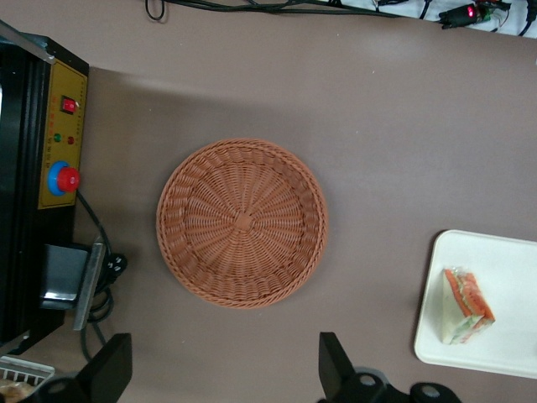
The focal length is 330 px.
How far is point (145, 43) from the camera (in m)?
0.588
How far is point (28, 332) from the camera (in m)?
0.510
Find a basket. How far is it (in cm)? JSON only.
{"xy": [243, 216], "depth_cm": 59.0}
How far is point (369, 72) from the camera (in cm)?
59.8
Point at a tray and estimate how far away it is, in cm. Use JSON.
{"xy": [502, 264], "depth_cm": 62.3}
